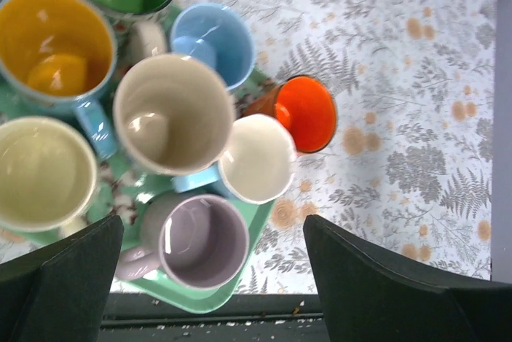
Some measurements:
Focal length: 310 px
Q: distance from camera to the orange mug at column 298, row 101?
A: 0.396 m
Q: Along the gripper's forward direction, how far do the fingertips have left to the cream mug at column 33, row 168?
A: 0.125 m
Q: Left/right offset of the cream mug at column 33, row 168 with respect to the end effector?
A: Left: 0.184 m
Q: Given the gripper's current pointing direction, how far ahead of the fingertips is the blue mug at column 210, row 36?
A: 0.275 m
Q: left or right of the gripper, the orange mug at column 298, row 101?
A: Right
